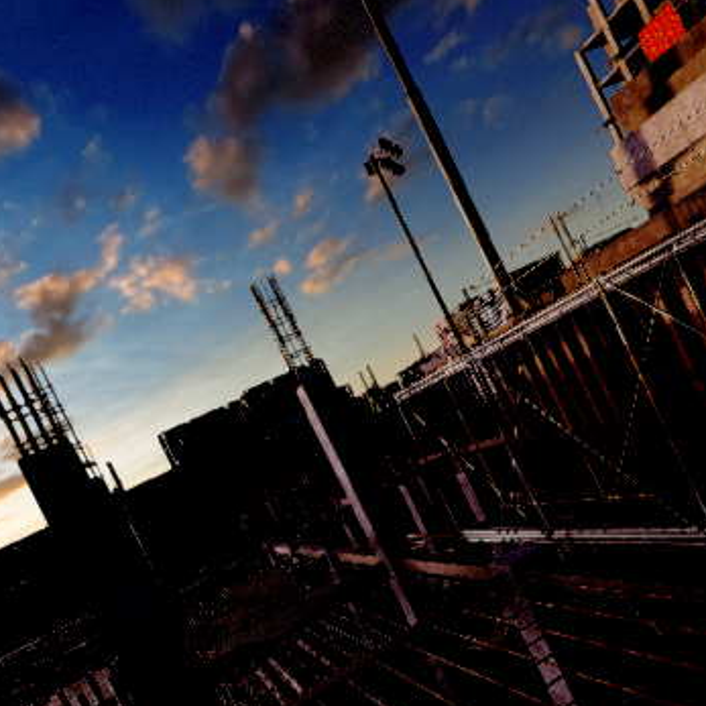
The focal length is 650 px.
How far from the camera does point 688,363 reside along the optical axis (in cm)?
1057

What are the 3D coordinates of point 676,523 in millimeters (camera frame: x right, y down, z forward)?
(5118, 2774, 10032)

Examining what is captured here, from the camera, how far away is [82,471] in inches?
292

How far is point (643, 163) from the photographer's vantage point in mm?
14158

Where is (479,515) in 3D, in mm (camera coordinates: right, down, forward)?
(3970, 5256, 19917)

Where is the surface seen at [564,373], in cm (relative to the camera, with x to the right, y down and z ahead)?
(428, 54, 1332)

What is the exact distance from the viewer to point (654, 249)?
8473 mm

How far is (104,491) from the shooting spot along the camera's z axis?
12.0 m

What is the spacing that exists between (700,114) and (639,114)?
1787 millimetres

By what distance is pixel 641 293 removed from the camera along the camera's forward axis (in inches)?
437

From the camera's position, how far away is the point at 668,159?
44.8 feet

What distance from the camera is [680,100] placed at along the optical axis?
13086 mm

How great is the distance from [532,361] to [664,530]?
514 centimetres

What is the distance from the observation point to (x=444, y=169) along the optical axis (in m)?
15.7
